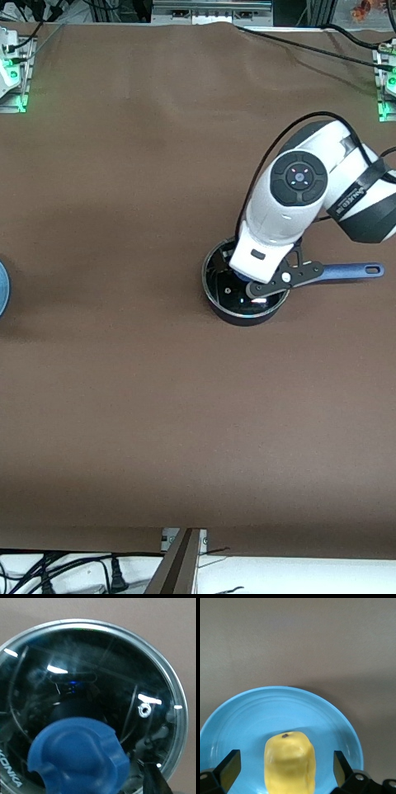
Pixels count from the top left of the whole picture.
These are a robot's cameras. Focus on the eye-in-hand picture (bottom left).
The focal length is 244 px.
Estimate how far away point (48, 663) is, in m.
0.182
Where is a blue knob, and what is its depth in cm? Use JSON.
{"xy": [78, 760], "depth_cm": 14.7}
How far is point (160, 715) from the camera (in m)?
0.192
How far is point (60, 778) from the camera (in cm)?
14.8
